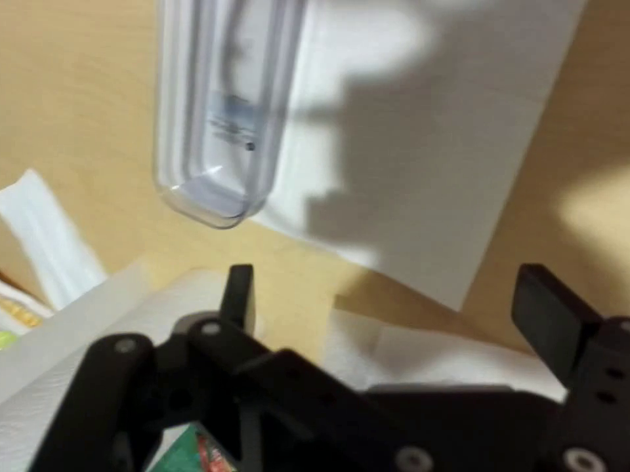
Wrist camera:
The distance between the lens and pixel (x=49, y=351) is 0.366 m.
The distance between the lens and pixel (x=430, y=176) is 0.324 m.
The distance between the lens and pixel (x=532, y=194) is 0.305 m.
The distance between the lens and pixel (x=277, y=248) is 0.401 m.
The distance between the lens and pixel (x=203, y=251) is 0.438 m.
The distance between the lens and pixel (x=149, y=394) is 0.106 m.
